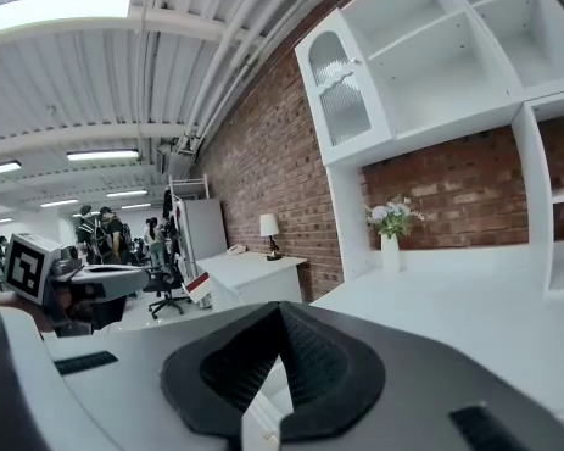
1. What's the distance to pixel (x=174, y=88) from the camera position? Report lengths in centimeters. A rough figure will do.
177 cm from the camera.
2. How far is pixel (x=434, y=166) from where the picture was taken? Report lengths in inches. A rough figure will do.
Its depth is about 25 in.
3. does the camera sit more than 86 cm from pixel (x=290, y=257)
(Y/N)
Y
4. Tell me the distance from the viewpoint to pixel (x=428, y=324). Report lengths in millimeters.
It's about 373 mm away.
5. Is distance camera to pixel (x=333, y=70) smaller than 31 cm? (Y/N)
N
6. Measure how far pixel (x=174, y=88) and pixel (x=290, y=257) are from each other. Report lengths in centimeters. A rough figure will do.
They're about 246 cm apart.
